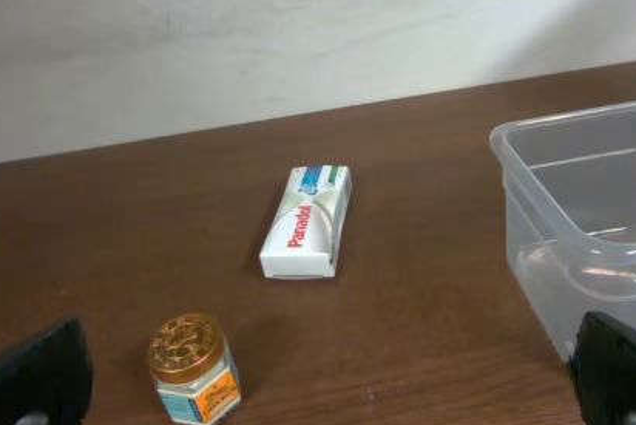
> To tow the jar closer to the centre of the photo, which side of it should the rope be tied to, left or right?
right
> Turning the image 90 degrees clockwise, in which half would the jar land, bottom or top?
top
